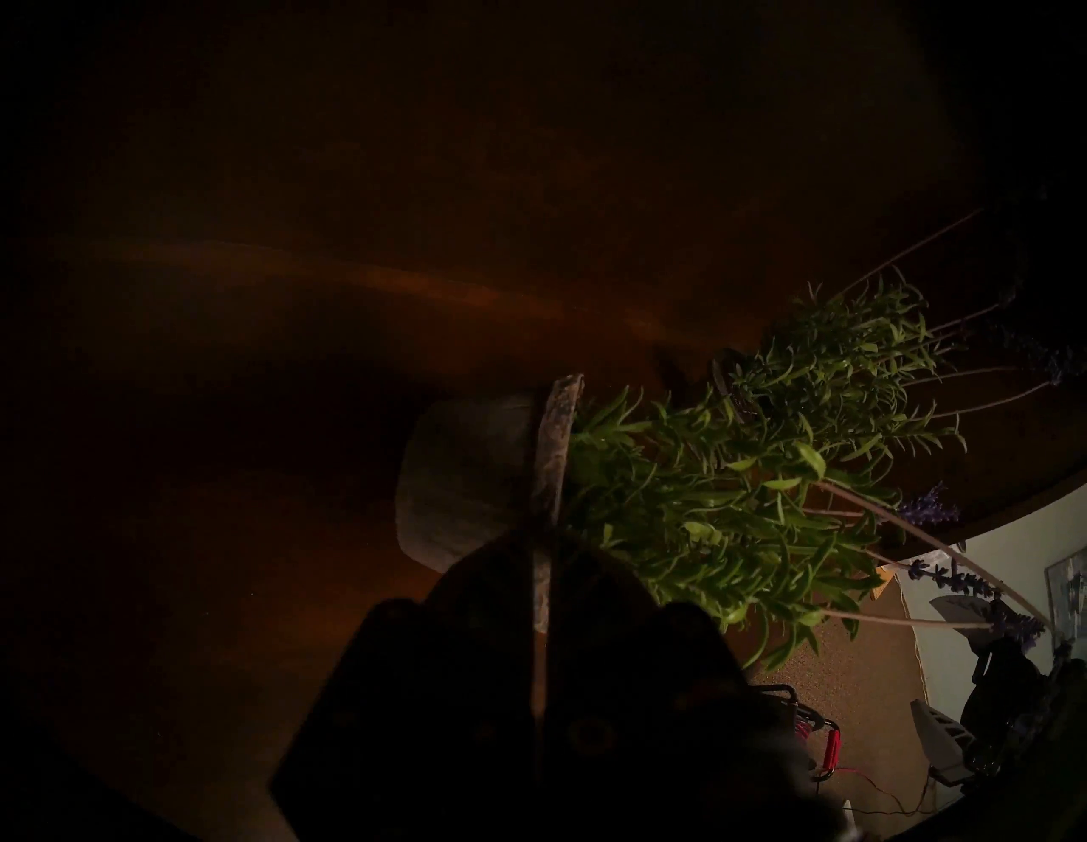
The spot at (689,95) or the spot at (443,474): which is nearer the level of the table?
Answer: The spot at (443,474).
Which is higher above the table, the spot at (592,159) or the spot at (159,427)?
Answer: The spot at (592,159).
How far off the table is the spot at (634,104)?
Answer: Approx. 14.4 centimetres.
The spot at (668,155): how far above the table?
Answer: Approx. 13.1 centimetres.
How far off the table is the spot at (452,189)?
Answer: Approx. 6.6 centimetres.
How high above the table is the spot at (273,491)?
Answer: Approx. 0.0 centimetres.
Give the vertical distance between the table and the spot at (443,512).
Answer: Approx. 4.9 centimetres.
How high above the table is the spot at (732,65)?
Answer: Approx. 18.6 centimetres.
